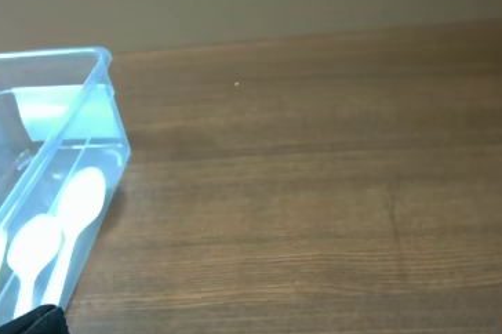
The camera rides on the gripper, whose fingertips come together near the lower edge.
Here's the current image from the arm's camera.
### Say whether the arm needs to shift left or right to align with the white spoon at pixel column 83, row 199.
Left

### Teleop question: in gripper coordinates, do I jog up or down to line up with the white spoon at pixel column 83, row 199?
Down

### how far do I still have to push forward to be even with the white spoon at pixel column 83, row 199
24.0 centimeters

